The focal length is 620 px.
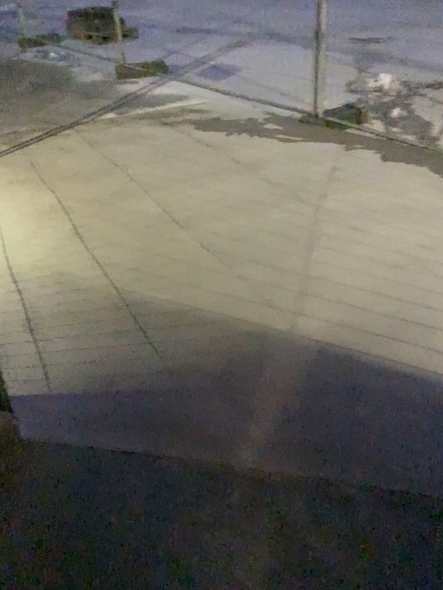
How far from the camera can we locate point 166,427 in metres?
2.09

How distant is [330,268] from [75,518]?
186 cm

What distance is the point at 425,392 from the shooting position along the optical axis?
219cm

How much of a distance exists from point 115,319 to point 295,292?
84cm

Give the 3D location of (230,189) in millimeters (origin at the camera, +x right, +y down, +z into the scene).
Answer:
(66, -729, 4325)

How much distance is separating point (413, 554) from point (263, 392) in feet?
2.66

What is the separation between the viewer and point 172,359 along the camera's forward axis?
8.13ft

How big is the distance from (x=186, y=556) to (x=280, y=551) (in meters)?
0.25

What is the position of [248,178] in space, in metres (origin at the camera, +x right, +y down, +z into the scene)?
(0.20, -0.85, 4.52)

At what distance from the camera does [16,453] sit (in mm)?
2013

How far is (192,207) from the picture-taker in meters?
4.07

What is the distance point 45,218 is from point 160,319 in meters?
1.68

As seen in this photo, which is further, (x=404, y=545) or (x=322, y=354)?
(x=322, y=354)

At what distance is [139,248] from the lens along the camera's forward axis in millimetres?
3543

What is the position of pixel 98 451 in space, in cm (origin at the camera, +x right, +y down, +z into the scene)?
(-40, 50, 200)

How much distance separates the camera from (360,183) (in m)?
4.26

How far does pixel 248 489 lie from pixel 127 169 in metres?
3.56

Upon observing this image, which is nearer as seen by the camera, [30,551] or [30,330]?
[30,551]

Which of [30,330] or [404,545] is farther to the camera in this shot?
[30,330]

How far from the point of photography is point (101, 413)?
2.18 meters

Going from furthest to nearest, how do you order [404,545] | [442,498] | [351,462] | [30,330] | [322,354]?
[30,330] > [322,354] > [351,462] > [442,498] > [404,545]

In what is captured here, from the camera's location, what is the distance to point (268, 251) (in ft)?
11.1

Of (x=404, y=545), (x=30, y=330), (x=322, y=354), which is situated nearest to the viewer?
(x=404, y=545)
